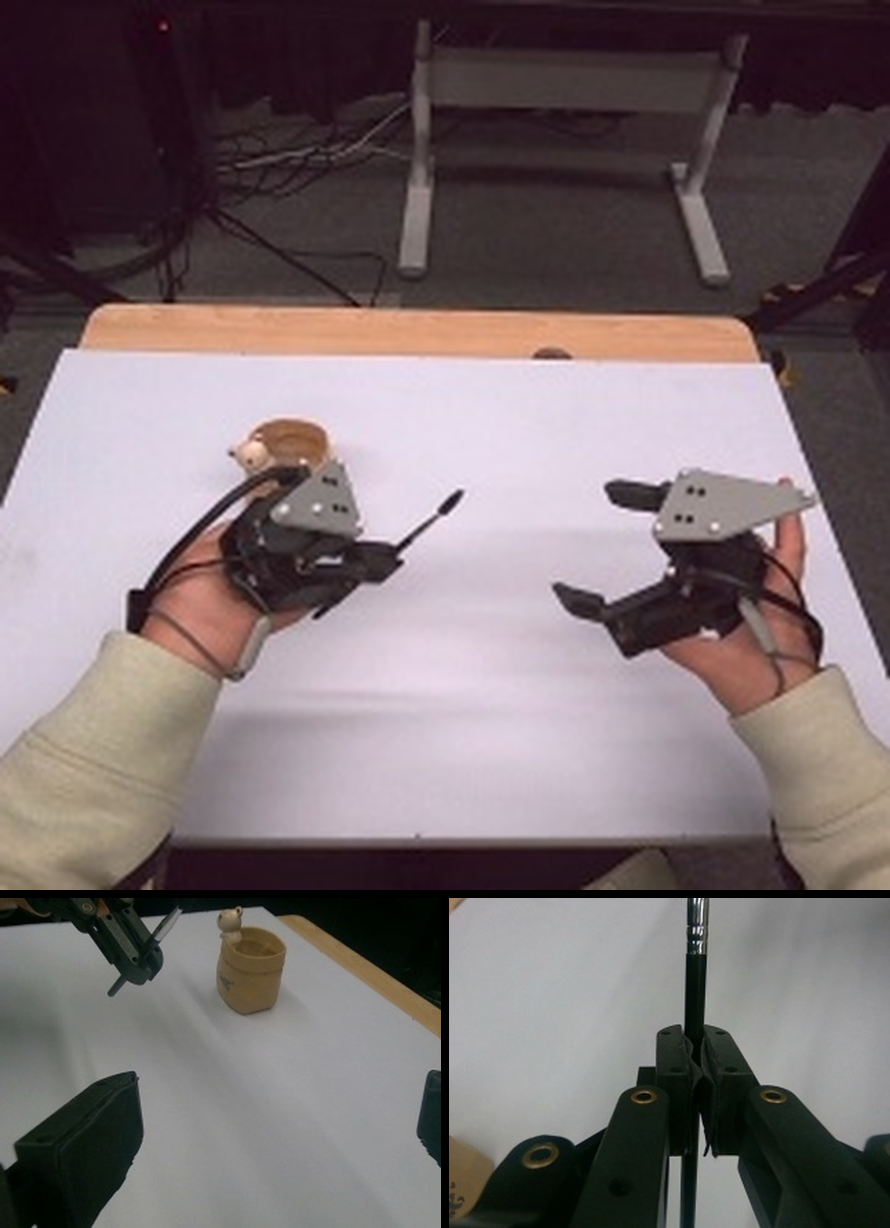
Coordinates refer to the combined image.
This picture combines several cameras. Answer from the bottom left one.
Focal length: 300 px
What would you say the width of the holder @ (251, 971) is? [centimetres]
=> About 7.7 centimetres across.
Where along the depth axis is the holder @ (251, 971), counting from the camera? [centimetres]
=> It's about 32.4 centimetres away.
